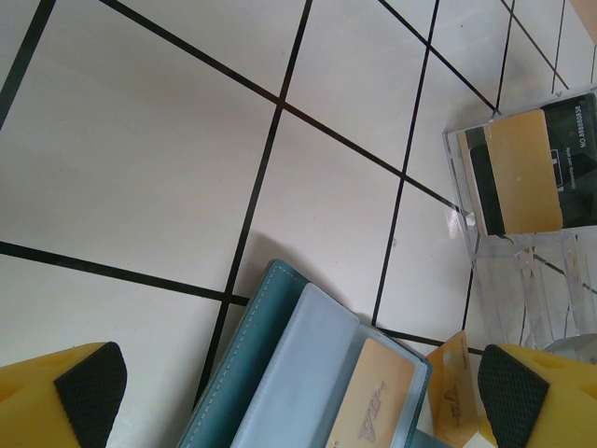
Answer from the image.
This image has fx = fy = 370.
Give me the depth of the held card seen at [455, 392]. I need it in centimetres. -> 27.2 cm
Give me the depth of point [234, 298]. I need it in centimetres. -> 17.1 cm
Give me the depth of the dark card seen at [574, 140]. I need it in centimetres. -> 24.0 cm
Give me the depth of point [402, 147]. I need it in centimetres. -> 24.1 cm
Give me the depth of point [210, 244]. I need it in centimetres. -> 16.5 cm
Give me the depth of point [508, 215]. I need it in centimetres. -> 26.9 cm
